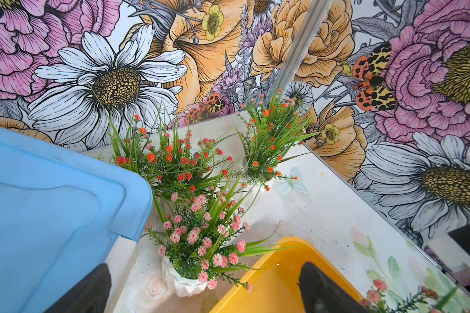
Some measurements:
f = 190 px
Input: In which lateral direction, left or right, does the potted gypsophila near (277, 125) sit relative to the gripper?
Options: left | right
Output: right
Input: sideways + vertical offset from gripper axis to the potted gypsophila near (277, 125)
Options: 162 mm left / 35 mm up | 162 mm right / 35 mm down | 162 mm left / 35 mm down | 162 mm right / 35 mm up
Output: 162 mm right / 35 mm down
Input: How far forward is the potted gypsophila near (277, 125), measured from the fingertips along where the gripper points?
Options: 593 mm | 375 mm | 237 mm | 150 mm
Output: 375 mm
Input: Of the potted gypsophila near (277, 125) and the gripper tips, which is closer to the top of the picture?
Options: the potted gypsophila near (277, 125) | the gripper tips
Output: the potted gypsophila near (277, 125)
